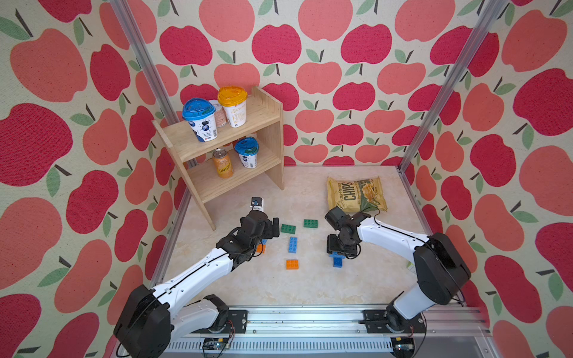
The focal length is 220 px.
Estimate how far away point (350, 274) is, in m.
0.86
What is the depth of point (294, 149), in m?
1.20
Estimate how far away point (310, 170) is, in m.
1.23
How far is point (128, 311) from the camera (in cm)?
42.3
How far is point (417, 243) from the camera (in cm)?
49.1
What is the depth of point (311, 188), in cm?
115.2
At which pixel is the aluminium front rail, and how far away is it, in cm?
(321, 329), 74.9 cm
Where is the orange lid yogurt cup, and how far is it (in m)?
(236, 118), 0.729 m
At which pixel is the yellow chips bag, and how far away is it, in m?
(353, 196), 1.008 m
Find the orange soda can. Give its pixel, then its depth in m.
(224, 169), 0.848 m
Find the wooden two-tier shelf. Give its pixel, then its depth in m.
(266, 115), 0.807 m
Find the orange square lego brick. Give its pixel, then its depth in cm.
(291, 264), 87.1 cm
